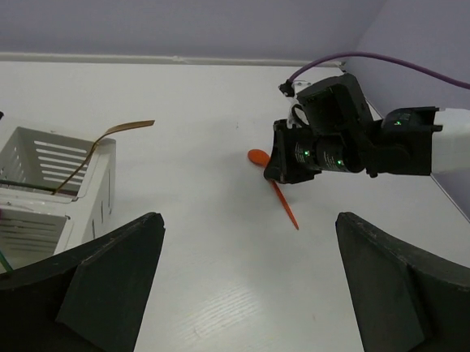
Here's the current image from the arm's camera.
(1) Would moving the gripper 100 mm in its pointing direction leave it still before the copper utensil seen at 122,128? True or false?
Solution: true
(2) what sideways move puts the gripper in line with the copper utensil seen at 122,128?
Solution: The TCP must translate sideways to align with the copper utensil seen at 122,128, by 138 mm to the left.
